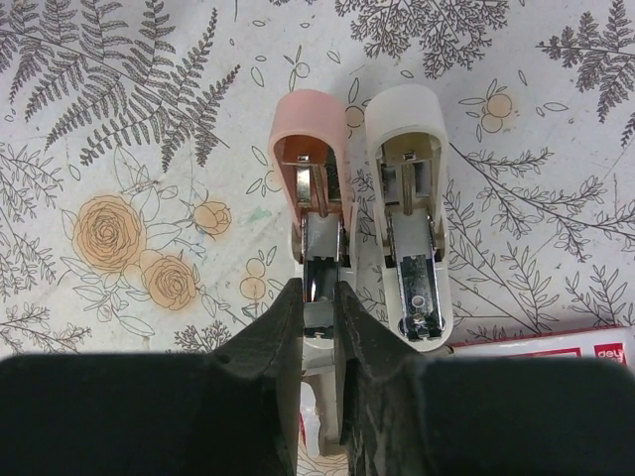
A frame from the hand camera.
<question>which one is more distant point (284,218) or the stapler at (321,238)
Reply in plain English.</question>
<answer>As for point (284,218) and the stapler at (321,238), the farther away is point (284,218).</answer>
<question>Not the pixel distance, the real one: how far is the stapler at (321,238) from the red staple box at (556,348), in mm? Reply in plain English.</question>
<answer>Going straight from the stapler at (321,238) to the red staple box at (556,348) covers 104 mm.</answer>
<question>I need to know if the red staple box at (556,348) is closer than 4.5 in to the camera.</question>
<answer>No.</answer>
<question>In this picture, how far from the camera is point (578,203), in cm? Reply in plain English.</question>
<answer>Point (578,203) appears at a camera distance of 16 cm.</answer>
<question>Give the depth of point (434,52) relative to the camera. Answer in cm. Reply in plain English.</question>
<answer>Point (434,52) lies at roughly 16 cm from the camera.</answer>
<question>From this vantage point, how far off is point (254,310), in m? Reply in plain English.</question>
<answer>In this image, the depth of point (254,310) is roughly 0.19 m.</answer>
